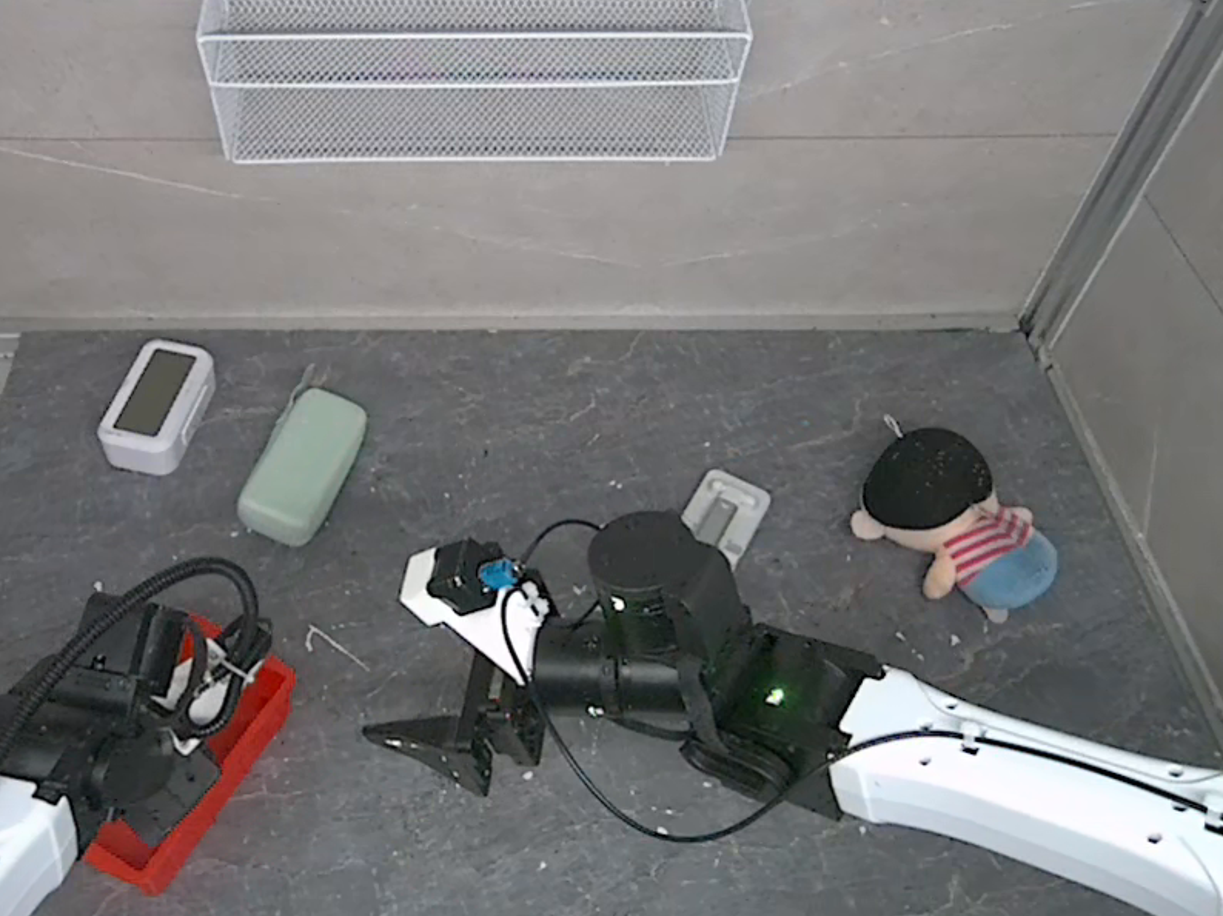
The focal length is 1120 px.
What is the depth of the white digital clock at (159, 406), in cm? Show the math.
Actual size ≈ 14.7 cm
Opposite edges: (127, 470), (191, 341)
Size in pixels = √((191 - 127)² + (470 - 341)²) = 144 px
Distance from the camera = focal length × actual size / size in pixels = 1120 × 14.7 / 144 = 114.3 cm
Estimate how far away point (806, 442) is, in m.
1.131
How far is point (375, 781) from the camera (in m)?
0.908
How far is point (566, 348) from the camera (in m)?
1.225
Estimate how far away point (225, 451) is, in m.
1.130
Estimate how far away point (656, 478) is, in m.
1.110
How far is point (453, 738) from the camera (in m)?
0.618
